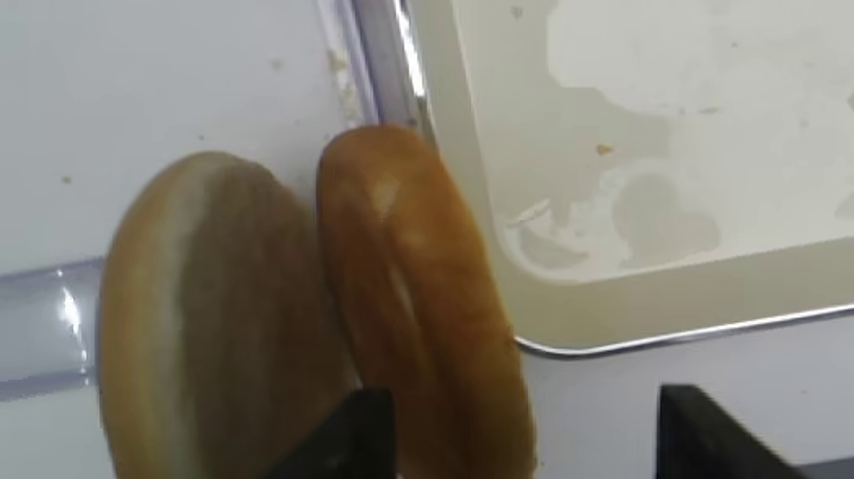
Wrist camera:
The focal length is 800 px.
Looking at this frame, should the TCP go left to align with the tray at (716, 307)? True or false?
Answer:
false
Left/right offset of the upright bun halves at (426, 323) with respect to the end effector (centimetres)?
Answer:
left: 1.7cm
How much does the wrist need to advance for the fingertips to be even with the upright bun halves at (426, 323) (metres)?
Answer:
about 0.021m
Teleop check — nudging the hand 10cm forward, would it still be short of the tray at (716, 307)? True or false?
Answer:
false
